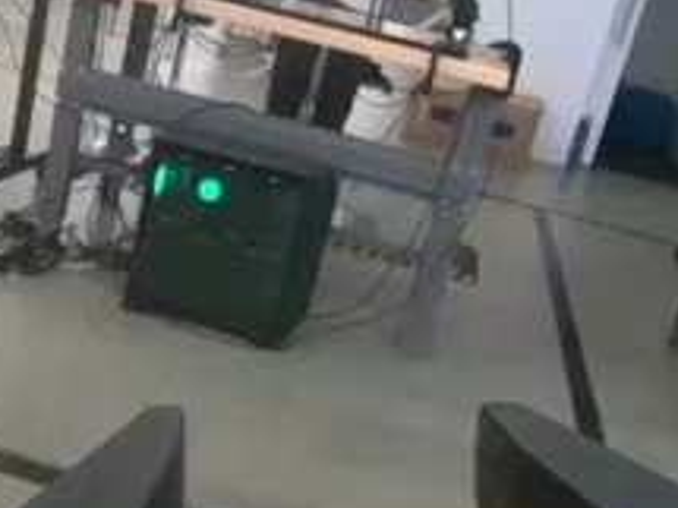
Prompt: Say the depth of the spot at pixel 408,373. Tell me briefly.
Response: Somewhere near 2.79 m.

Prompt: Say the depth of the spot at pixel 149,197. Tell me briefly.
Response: Somewhere near 2.68 m.

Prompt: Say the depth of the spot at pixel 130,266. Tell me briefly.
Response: Somewhere near 2.74 m.

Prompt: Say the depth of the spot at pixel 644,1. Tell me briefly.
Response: Somewhere near 5.35 m.

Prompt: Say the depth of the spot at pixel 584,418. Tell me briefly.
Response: Somewhere near 2.81 m.

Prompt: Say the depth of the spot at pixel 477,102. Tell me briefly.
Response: Somewhere near 2.71 m.

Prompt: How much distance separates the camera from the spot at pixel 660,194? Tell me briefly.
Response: Close to 5.62 m.

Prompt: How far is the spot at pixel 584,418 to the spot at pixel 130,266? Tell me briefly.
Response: 1.28 m or so.

